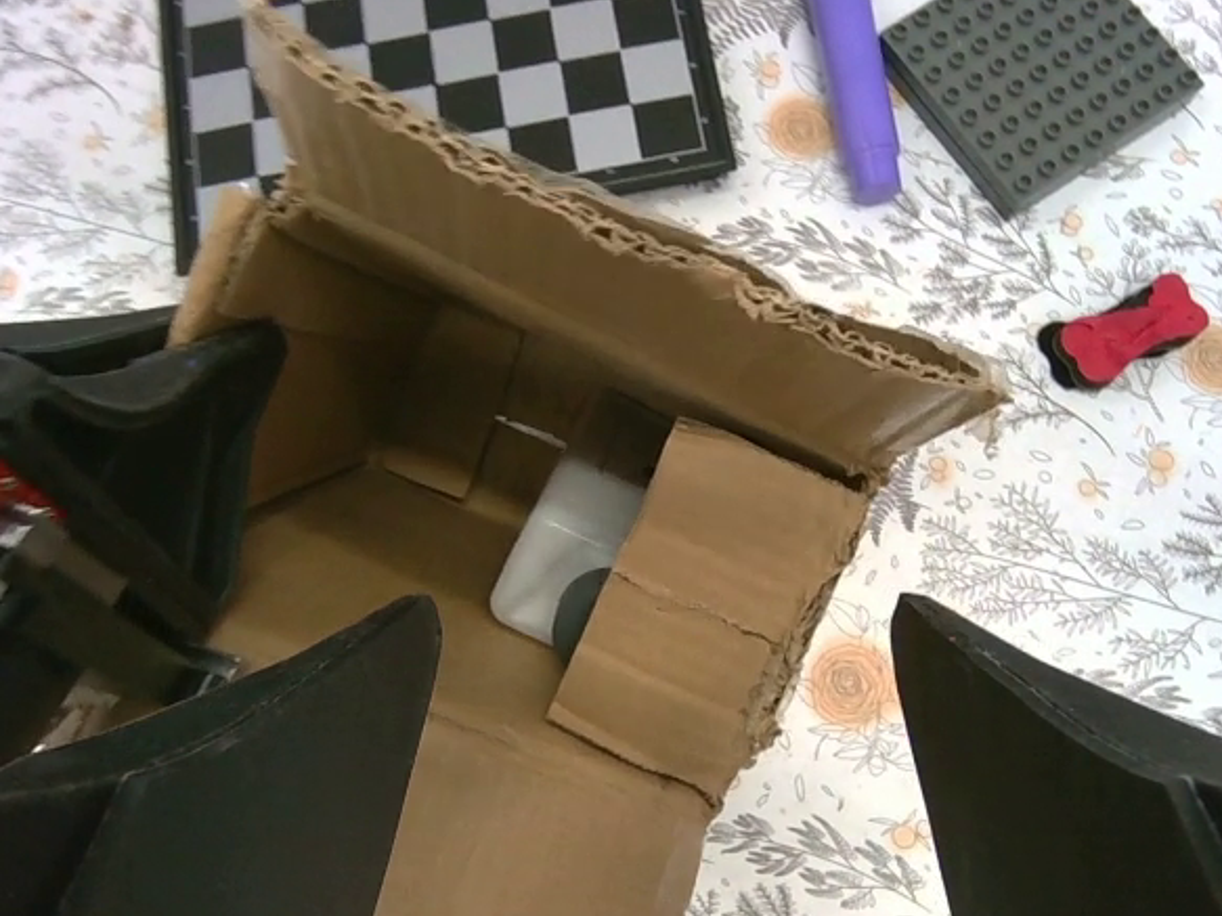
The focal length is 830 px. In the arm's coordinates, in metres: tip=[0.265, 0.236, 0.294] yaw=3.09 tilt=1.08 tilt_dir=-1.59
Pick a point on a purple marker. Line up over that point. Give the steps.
Purple marker: at (873, 181)
Spot straight below the gripper: (680, 635)
Error right in the image ~ 0.094 m
Error up in the image ~ 0.252 m
Image right, in the arm's axes = (cos(yaw), sin(yaw)) = (cos(3.09), sin(3.09)) = (-0.999, 0.052)
Image up, in the arm's axes = (-sin(yaw), cos(yaw)) = (-0.052, -0.999)
Move = error right * image right + error up * image up = 0.094 * (-0.999, 0.052) + 0.252 * (-0.052, -0.999) = (-0.107, -0.247) m
Target = tip + move = (0.265, 0.236) + (-0.107, -0.247) = (0.158, -0.011) m
Length of the move = sqrt((-0.107)**2 + (-0.247)**2) = 0.269 m
Lined up before the move (within 0.02 m)? 0.269 >= 0.02, so no
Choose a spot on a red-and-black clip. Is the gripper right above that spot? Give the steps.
Red-and-black clip: at (1086, 353)
Spot straight below the gripper: (680, 635)
Error right in the image ~ 0.200 m
Error up in the image ~ 0.155 m
Image right, in the arm's axes = (cos(yaw), sin(yaw)) = (cos(3.09), sin(3.09)) = (-0.999, 0.052)
Image up, in the arm's axes = (-sin(yaw), cos(yaw)) = (-0.052, -0.999)
Move = error right * image right + error up * image up = 0.200 * (-0.999, 0.052) + 0.155 * (-0.052, -0.999) = (-0.208, -0.144) m
Target = tip + move = (0.265, 0.236) + (-0.208, -0.144) = (0.057, 0.092) m
Length of the move = sqrt((-0.208)**2 + (-0.144)**2) = 0.253 m
Lined up (within 0.02 m)? 0.253 >= 0.02, so no
